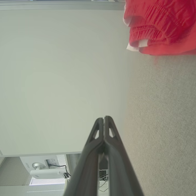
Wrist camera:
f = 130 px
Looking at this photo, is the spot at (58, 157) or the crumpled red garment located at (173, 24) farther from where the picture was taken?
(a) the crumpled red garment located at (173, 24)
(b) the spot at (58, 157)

b

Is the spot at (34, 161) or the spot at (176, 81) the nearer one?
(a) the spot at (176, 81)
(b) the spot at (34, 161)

a

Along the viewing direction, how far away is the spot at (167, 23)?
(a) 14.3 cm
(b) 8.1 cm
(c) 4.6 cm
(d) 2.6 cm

a

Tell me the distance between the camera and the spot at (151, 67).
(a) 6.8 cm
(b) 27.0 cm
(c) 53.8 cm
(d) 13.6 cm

b

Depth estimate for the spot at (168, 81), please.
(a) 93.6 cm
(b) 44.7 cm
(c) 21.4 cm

c

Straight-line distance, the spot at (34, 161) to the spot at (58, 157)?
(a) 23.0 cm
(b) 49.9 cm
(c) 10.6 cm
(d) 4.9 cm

a

